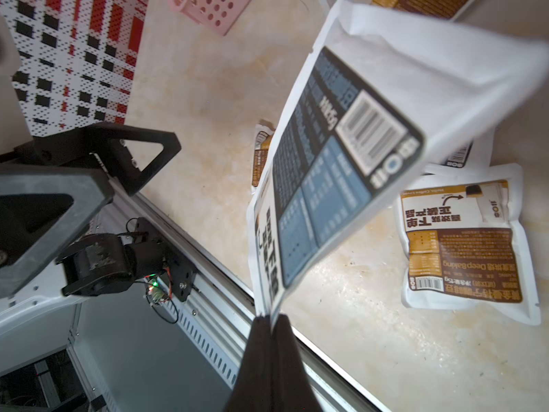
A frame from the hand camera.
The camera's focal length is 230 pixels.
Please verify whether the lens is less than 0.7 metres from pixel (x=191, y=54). Yes.
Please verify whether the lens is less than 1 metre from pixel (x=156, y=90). Yes.
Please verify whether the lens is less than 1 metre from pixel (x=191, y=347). Yes.
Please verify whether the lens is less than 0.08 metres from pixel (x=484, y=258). No.
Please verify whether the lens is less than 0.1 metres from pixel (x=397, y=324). No.
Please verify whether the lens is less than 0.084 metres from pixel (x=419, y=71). Yes.
